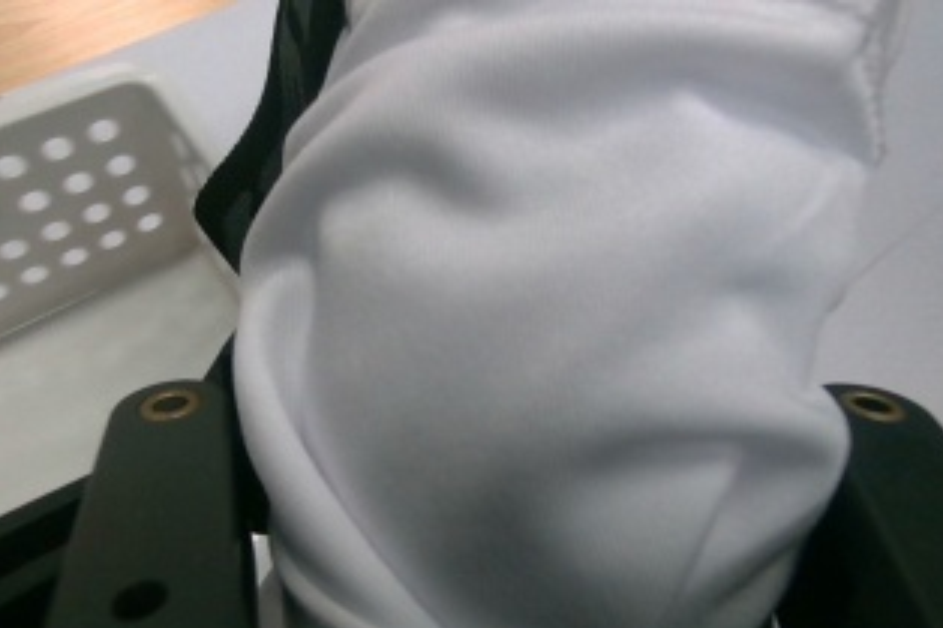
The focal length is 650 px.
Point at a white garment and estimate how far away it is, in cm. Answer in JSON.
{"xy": [545, 262], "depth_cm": 6.1}
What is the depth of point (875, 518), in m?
0.061
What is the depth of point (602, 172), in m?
0.061
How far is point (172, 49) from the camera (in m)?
0.314
